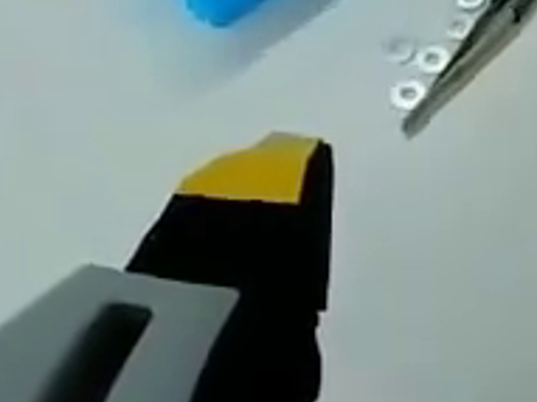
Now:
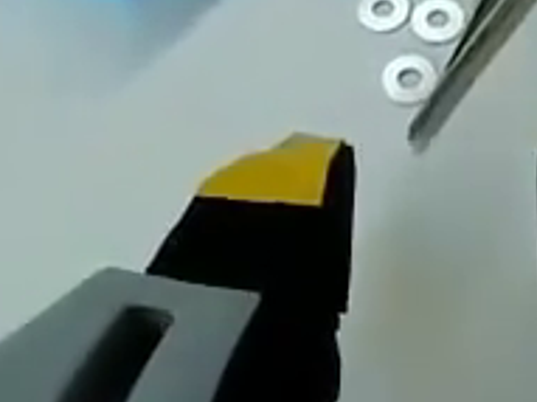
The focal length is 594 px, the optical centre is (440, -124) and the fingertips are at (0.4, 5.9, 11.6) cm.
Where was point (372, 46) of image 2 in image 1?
[386, 72]
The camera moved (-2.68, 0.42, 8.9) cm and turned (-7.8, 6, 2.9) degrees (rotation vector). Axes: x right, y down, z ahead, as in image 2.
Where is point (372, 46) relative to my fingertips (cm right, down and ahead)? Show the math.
In image 1: (386, 72)
Lens distortion: too large to triangulate
Depth by eye: about 16.8 cm
Right of the camera: about -2.0 cm
Down from the camera: about 5.0 cm
Offset = (right, down, depth) - fingertips = (-2.0, 5.0, 16.8) - (0.4, 5.9, 11.6) = (-2.4, -0.9, 5.2) cm
Between the fingers? no
